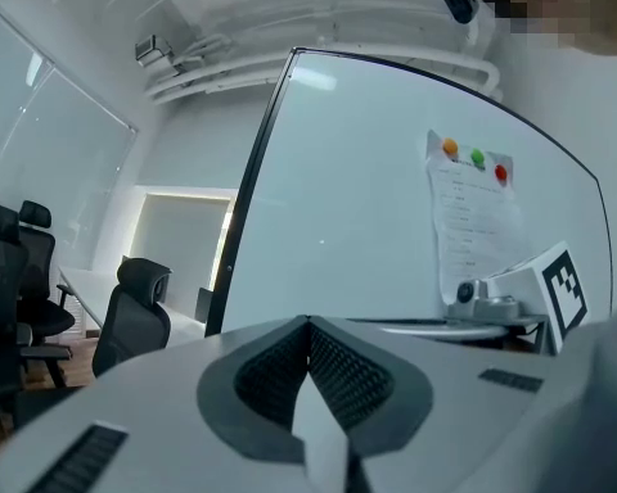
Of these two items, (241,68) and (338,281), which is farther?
(241,68)

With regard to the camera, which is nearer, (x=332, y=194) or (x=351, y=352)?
(x=351, y=352)

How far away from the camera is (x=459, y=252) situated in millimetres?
224

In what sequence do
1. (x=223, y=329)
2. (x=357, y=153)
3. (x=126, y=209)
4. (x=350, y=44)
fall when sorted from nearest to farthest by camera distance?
(x=223, y=329) < (x=357, y=153) < (x=350, y=44) < (x=126, y=209)

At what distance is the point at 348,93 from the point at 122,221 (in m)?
2.42

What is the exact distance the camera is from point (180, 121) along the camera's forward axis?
65.55 inches

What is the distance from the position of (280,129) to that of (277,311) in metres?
0.25

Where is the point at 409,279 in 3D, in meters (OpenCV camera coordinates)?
(0.125, 0.043, 0.228)

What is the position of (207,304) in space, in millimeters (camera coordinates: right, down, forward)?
(-665, 403, 1200)

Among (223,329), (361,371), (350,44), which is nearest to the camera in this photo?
(361,371)

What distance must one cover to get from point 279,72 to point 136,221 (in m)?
2.09

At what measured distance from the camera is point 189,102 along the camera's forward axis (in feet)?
5.60

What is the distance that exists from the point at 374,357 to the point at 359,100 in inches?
13.74

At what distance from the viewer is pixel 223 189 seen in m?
1.41

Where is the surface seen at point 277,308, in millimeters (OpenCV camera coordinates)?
(-37, 74, 226)

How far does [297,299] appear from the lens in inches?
8.93

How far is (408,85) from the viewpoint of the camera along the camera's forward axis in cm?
27.1

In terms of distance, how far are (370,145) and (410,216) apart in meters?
0.12

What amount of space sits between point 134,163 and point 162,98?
81.6cm

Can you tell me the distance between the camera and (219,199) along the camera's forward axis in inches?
60.98

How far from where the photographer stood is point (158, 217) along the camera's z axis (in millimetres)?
1627

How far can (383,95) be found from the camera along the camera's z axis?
26.6 cm

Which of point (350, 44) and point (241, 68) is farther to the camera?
point (241, 68)
